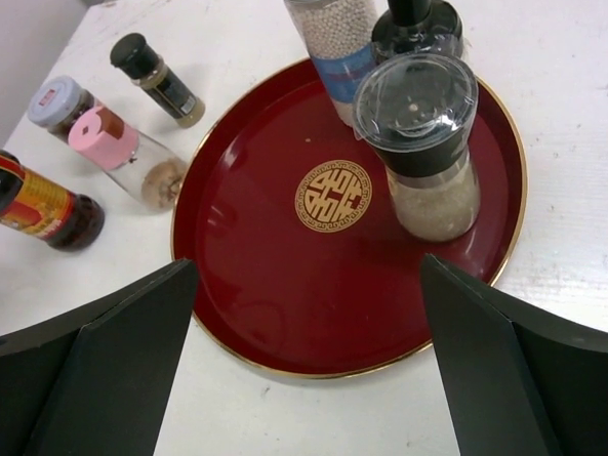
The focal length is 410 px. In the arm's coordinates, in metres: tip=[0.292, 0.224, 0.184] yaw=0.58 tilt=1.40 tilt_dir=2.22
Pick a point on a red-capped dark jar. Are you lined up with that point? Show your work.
Red-capped dark jar: at (30, 204)
Where the gripper would land if lowered straight down: (397, 346)
Error right in the image ≈ -0.316 m
Error up in the image ≈ 0.139 m
Image right, in the arm's axes = (cos(yaw), sin(yaw)) = (cos(0.58), sin(0.58)) = (0.836, 0.548)
Image up, in the arm's axes = (-sin(yaw), cos(yaw)) = (-0.548, 0.836)
Move = error right × image right + error up × image up = -0.316 × (0.836, 0.548) + 0.139 × (-0.548, 0.836) = (-0.340, -0.057) m
Target = tip + move = (0.292, 0.224) + (-0.340, -0.057) = (-0.048, 0.167) m
Distance to move = √((-0.340)² + (-0.057)²) = 0.345 m
Lined up (within 0.02 m)? 0.345 ≥ 0.02, so no
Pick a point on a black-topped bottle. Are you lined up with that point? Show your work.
Black-topped bottle: at (419, 23)
Where the gripper would land if lowered straight down: (397, 346)
Error right in the image ≈ 0.056 m
Error up in the image ≈ 0.159 m
Image right, in the arm's axes = (cos(yaw), sin(yaw)) = (cos(0.58), sin(0.58)) = (0.836, 0.548)
Image up, in the arm's axes = (-sin(yaw), cos(yaw)) = (-0.548, 0.836)
Move = error right × image right + error up × image up = 0.056 × (0.836, 0.548) + 0.159 × (-0.548, 0.836) = (-0.040, 0.164) m
Target = tip + move = (0.292, 0.224) + (-0.040, 0.164) = (0.252, 0.388) m
Distance to move = √((-0.040)² + 0.164²) = 0.169 m
Lined up (within 0.02 m)? 0.169 ≥ 0.02, so no
